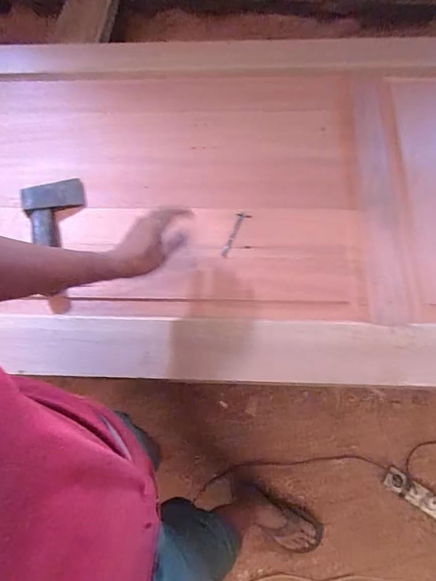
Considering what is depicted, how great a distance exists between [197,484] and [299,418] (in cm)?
41.4

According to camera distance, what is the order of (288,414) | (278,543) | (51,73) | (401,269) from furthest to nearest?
(288,414), (278,543), (51,73), (401,269)

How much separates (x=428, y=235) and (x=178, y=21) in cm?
122.5

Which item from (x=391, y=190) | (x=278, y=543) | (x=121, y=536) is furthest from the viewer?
(x=278, y=543)

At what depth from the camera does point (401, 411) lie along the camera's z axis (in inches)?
56.76

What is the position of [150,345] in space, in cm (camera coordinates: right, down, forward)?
(-11.6, 9.4, 70.3)

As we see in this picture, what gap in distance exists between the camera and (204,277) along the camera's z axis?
0.751m

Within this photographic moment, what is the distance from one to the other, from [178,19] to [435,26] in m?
0.927

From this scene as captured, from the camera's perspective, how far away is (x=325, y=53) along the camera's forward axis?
95.3 centimetres

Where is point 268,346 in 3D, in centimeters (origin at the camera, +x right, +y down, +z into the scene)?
(8.8, 9.6, 68.8)

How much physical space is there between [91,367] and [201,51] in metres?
0.793

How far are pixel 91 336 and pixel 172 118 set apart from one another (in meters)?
0.550

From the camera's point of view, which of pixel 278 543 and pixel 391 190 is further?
pixel 278 543

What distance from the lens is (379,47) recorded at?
98.2 cm

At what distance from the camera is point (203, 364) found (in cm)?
68.8

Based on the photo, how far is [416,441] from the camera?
1405 mm

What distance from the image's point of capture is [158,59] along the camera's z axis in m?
1.017

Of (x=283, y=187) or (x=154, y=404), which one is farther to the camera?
(x=154, y=404)

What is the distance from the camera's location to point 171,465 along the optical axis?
1395mm

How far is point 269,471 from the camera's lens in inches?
53.25

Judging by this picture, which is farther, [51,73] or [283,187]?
[51,73]

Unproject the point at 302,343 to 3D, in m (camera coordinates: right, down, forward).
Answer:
(0.148, 0.090, 0.689)

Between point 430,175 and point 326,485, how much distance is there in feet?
3.404
